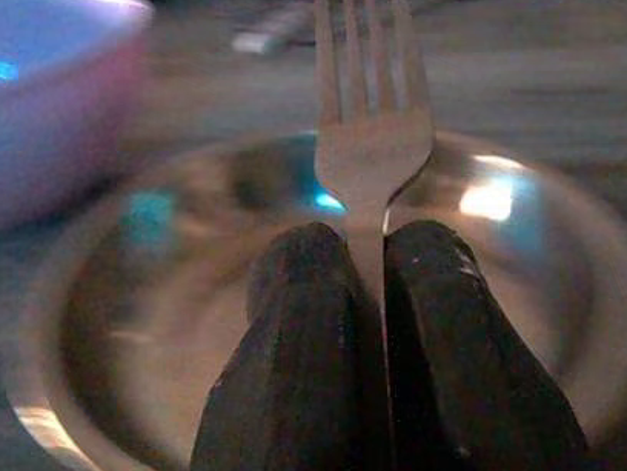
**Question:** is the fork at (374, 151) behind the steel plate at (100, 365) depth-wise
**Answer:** No.

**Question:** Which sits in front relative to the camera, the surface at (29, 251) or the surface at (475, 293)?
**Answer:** The surface at (475, 293).

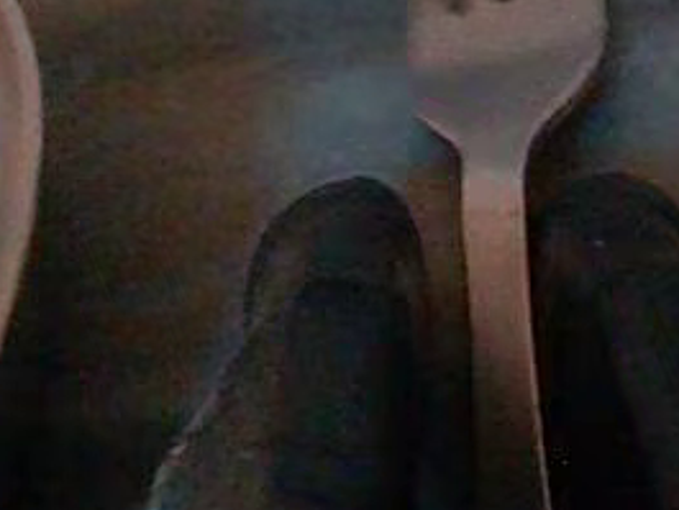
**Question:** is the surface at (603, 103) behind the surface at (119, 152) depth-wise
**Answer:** No.

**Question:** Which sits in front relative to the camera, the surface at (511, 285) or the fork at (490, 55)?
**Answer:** The surface at (511, 285).

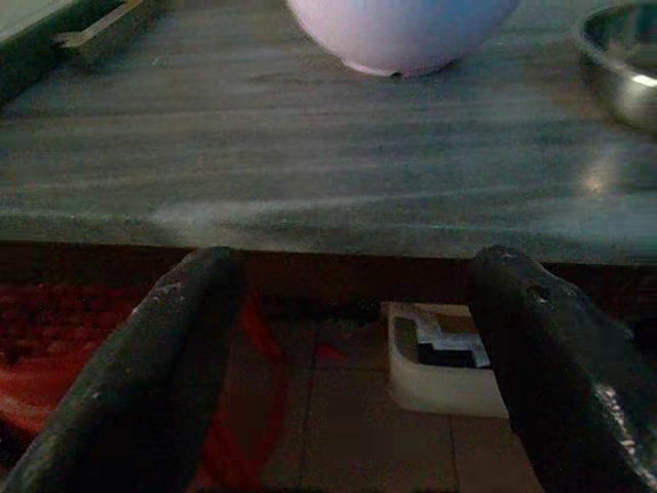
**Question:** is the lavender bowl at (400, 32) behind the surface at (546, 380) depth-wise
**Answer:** Yes.

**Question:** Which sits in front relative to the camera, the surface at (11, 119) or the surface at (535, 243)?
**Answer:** The surface at (535, 243).

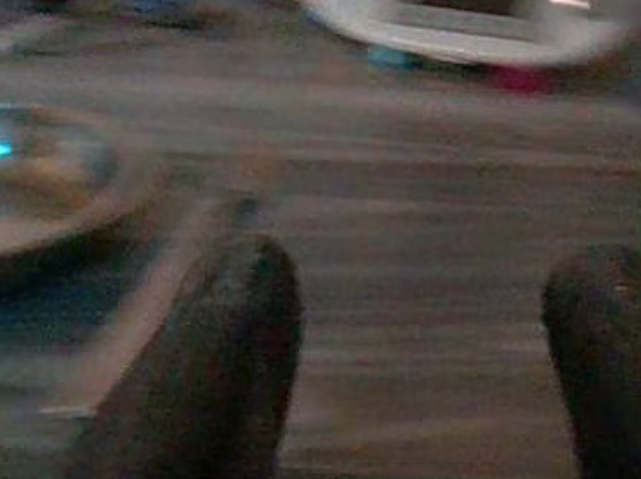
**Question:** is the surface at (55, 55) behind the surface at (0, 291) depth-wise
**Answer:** Yes.

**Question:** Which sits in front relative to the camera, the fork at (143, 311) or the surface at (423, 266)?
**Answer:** The fork at (143, 311).

